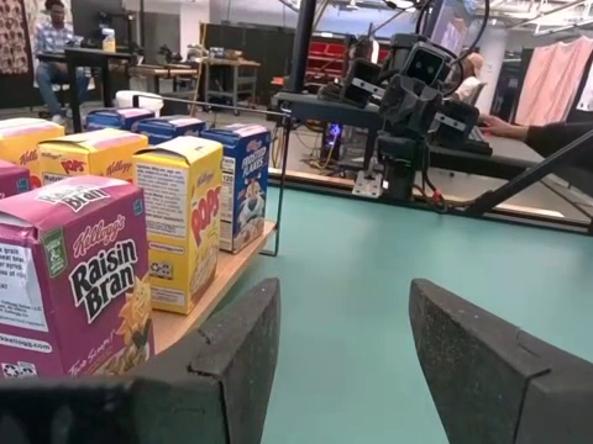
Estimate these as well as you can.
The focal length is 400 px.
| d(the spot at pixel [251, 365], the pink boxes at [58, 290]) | 12.4 cm. |
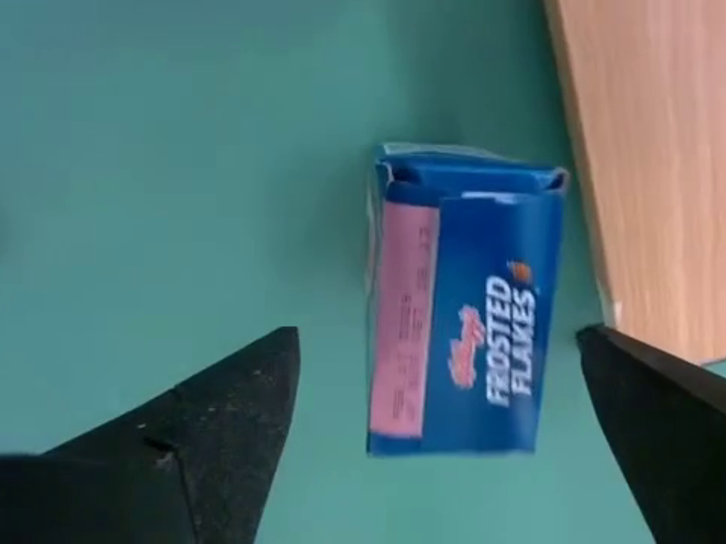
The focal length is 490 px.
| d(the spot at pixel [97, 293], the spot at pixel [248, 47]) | 13.0 cm. |
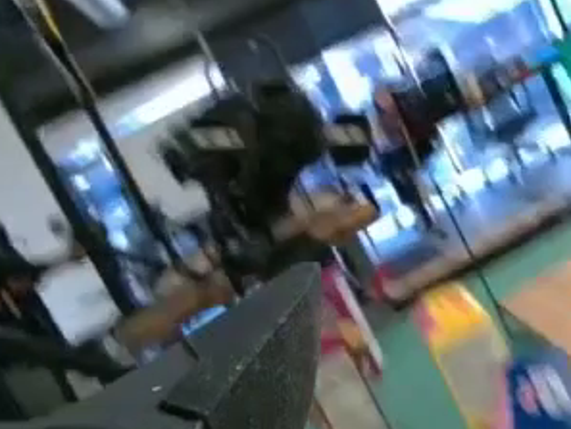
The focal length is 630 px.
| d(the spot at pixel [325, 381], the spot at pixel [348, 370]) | 1.9 cm. |
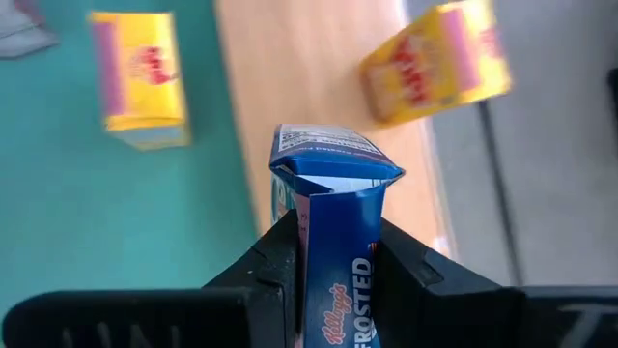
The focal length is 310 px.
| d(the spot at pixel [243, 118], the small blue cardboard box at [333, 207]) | 22.2 cm. |
